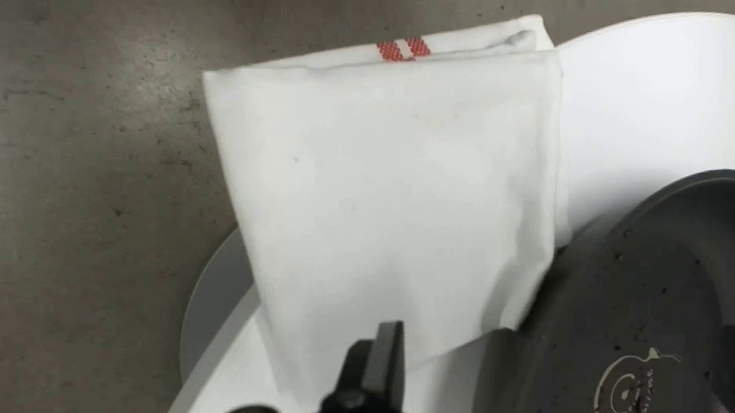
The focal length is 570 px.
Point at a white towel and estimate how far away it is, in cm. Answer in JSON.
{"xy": [389, 156], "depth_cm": 24.6}
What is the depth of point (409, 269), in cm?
26.3
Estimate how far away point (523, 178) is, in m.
0.280
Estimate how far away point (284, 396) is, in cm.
27.1
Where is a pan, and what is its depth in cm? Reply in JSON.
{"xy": [702, 263], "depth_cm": 40.7}
